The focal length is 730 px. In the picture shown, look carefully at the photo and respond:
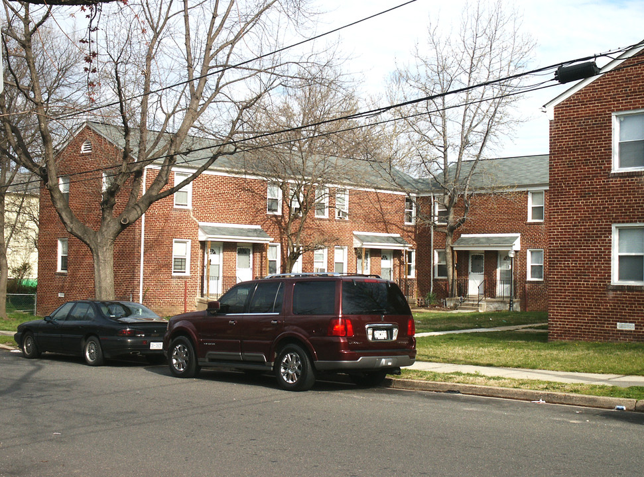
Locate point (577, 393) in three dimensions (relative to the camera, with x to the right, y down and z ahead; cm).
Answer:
(391, 237, 1120)

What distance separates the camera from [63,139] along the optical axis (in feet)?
98.0

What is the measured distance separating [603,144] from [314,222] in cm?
1803

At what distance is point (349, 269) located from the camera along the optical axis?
36219 millimetres

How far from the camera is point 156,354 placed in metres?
16.1

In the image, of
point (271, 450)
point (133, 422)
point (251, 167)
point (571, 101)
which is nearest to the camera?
point (271, 450)

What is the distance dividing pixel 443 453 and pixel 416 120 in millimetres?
27817

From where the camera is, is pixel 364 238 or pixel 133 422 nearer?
pixel 133 422

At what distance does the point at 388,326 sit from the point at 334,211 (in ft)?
78.3

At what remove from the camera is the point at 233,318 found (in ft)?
43.0

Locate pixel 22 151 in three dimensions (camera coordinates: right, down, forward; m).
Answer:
(-8.51, -2.48, 20.78)

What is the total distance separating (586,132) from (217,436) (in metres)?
13.9

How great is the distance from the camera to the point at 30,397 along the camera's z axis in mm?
11328

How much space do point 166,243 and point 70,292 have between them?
5.79 meters

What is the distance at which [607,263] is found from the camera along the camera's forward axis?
18.3 metres

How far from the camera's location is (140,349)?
1574 cm

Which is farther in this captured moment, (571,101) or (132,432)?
(571,101)

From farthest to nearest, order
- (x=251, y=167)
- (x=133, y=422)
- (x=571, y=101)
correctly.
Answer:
(x=251, y=167)
(x=571, y=101)
(x=133, y=422)

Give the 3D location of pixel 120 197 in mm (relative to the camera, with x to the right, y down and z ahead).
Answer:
(-8497, -1747, 30844)

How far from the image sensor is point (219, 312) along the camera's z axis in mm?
13383

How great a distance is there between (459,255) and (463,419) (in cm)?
2787

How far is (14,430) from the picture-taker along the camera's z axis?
879cm

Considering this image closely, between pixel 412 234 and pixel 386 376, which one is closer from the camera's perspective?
pixel 386 376
